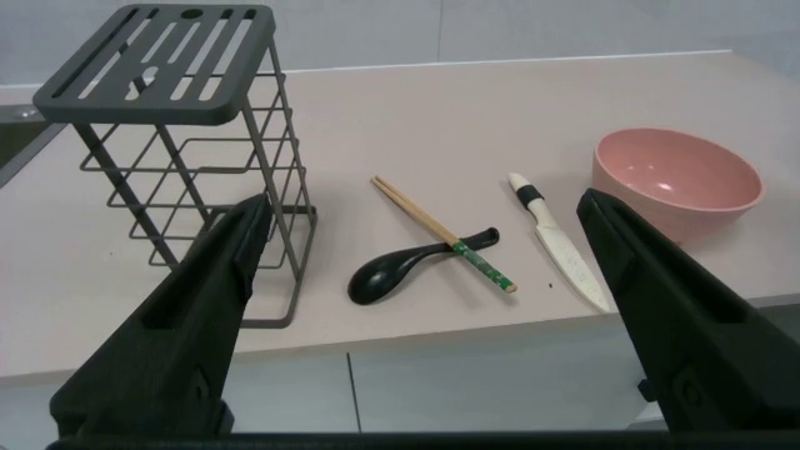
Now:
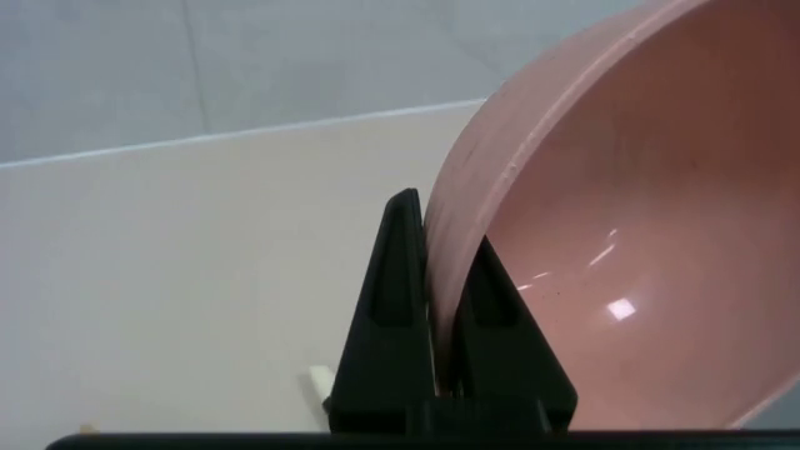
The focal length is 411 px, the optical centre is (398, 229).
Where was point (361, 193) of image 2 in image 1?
[553, 96]
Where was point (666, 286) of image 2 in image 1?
out of view
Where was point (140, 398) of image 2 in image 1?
[402, 171]
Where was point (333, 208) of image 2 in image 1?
[529, 102]
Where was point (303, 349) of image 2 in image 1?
[504, 167]
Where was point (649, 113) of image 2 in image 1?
out of view
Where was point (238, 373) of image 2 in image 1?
[460, 170]
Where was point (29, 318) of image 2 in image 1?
[339, 130]
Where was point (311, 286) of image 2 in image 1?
[511, 139]
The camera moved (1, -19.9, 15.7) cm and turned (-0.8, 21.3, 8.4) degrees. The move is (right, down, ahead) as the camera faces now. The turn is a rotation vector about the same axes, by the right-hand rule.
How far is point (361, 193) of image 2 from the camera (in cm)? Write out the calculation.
Same point in image 1: (553, 96)
Lens distortion: small
Without the rotation = (553, 96) rotated by (0.8, -21.3, -8.4) degrees = (374, 88)
Shift in y = 88 - 193 = -105 px
Pixels from centre = 88 - 229 = -141 px
Depth = (focal length * move down - pixels from centre * move ahead) / shift = (411 * (-19.9) - (-141) * 15.7) / (-105) = (-8178.9 - (-2213.7)) / (-105) = -5965.2 / (-105) = 56.8 cm
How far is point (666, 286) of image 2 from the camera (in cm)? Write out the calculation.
Same point in image 1: out of view, so can't triangulate
Depth by eye ≈ 15.3 cm
